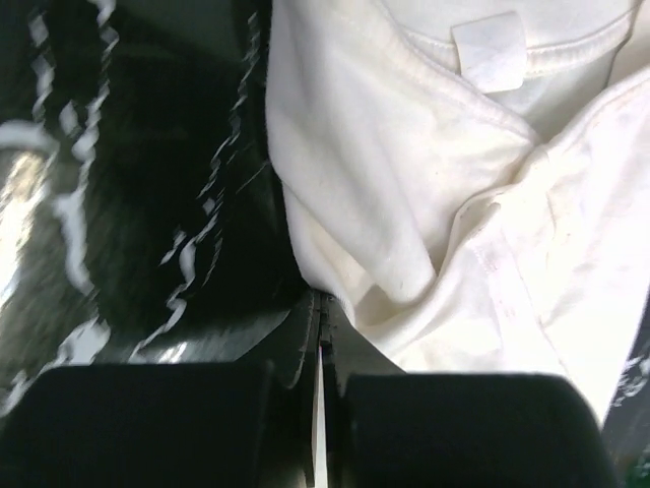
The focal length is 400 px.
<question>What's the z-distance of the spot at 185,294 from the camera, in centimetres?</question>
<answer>About 13.1 cm.</answer>
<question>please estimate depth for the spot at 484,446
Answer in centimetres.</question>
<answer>About 3.1 cm.</answer>
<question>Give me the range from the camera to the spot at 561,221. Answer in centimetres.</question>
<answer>About 18.2 cm.</answer>
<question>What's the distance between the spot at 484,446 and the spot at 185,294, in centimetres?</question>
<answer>About 11.6 cm.</answer>
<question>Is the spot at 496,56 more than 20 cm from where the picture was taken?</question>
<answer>No.</answer>
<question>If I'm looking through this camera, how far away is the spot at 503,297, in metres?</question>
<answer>About 0.176 m.</answer>
